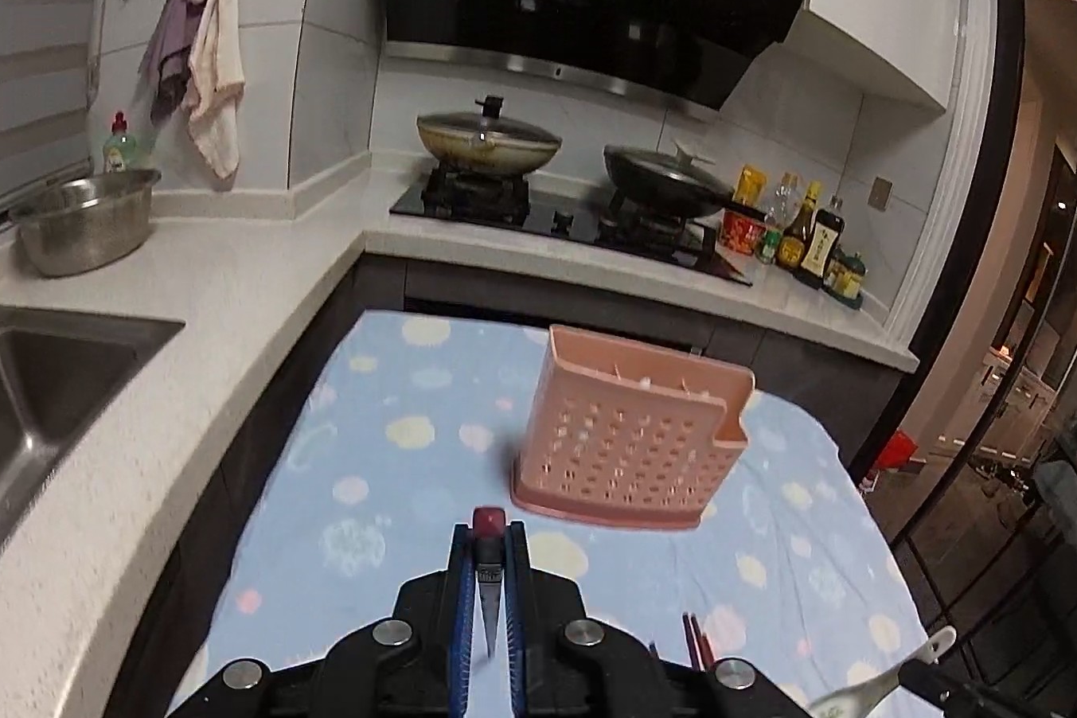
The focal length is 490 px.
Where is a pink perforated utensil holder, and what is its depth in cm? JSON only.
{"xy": [631, 443], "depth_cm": 36.0}
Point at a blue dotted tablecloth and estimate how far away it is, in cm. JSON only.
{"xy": [408, 435], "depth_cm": 45.4}
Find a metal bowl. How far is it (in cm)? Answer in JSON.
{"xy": [86, 220], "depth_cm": 47.2}
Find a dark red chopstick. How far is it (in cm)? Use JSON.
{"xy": [489, 531], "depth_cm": 12.5}
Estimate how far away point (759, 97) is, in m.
1.045
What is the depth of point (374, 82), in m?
1.066
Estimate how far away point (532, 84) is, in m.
1.085
